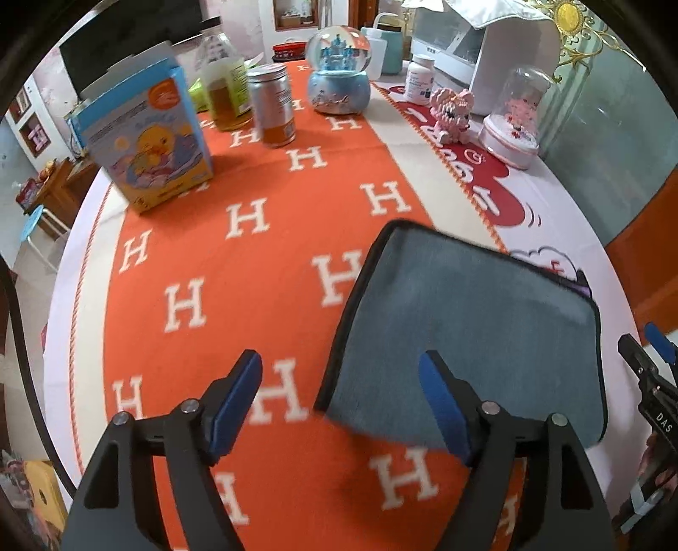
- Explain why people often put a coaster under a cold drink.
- A coaster catches the water that condenses on the cold glass, so it doesn't mark the table.
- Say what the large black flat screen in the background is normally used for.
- Watching shows and films
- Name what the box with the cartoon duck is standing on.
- The box is standing on a table covered with an orange cloth patterned with the letter H.
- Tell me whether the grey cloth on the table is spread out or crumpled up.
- The grey cloth is spread out flat.
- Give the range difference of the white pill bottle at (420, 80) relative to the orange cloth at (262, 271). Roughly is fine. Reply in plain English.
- It's 0.11 m farther away.
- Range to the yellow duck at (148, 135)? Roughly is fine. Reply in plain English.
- It's about 0.19 m away.
